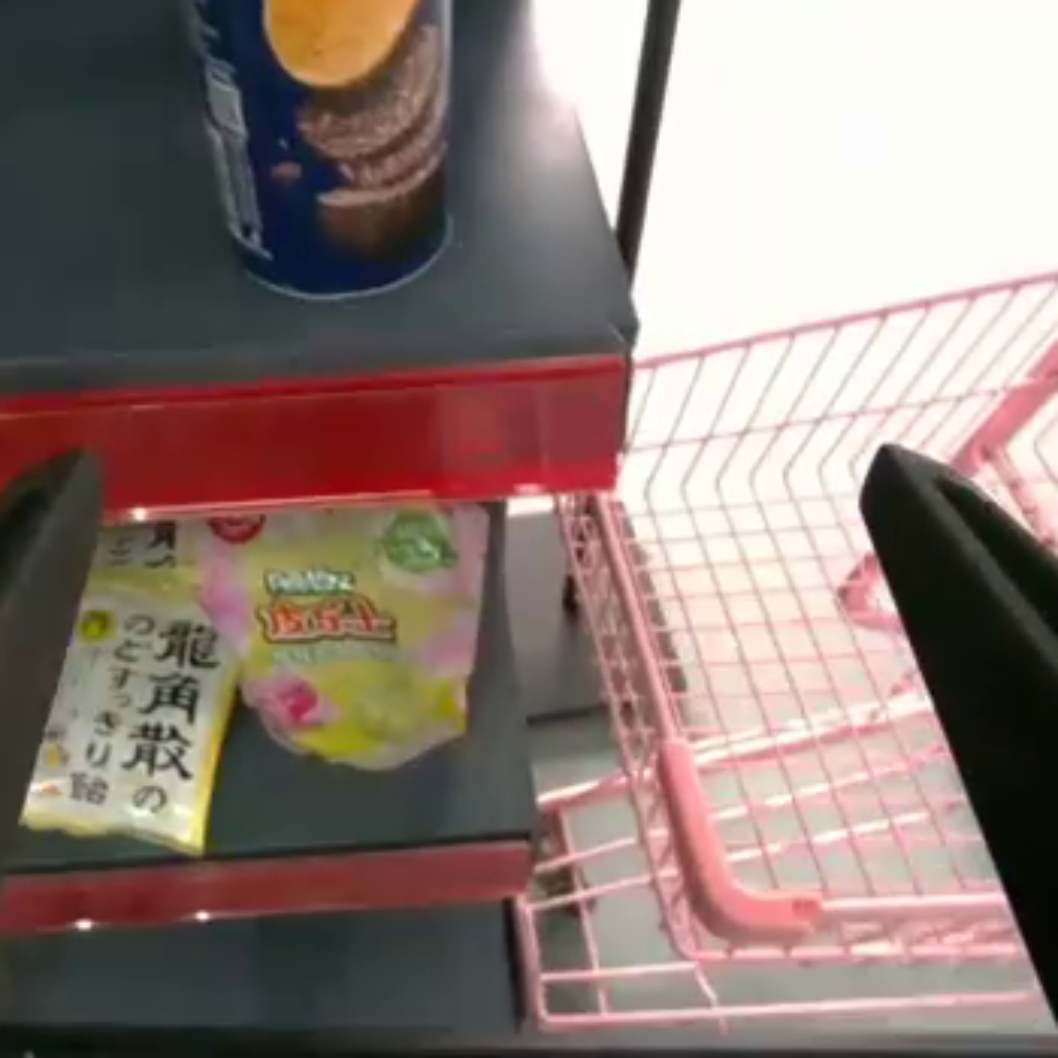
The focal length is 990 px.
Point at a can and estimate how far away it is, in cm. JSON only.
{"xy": [321, 40], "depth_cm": 21.6}
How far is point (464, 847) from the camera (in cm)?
61.1
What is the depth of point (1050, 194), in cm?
193.1
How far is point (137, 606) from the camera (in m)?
0.685
